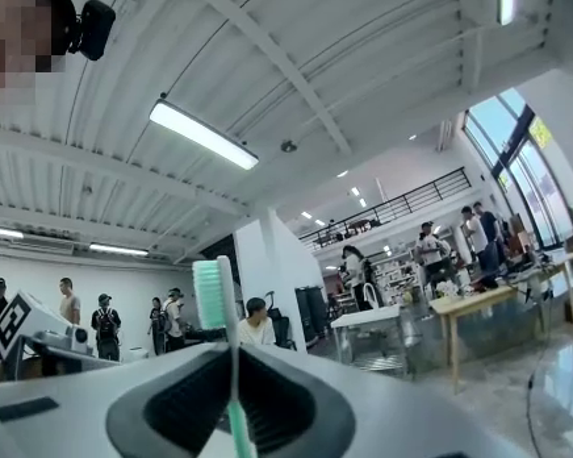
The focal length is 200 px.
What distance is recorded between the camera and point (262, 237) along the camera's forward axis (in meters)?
3.039

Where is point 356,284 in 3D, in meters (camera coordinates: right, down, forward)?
(1.018, 0.769, 2.779)

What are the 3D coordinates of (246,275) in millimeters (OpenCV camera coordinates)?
(-674, 807, 3295)

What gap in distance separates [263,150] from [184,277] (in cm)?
357.4

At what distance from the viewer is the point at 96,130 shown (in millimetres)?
1191

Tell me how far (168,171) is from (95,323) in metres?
2.753

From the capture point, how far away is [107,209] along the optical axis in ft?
7.088

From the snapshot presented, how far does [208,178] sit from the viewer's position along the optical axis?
2404 millimetres

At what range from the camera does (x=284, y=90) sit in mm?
1629

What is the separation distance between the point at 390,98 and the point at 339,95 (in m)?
0.650

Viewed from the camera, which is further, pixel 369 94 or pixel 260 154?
pixel 260 154

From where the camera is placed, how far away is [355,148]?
8.259ft

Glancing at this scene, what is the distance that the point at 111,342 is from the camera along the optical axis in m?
2.006

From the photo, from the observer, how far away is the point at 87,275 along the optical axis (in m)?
2.560

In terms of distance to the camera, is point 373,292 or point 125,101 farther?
point 373,292

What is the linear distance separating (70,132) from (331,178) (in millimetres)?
2987

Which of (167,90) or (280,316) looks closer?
(167,90)

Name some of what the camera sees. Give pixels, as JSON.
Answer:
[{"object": "toothbrush", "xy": [237, 420]}]
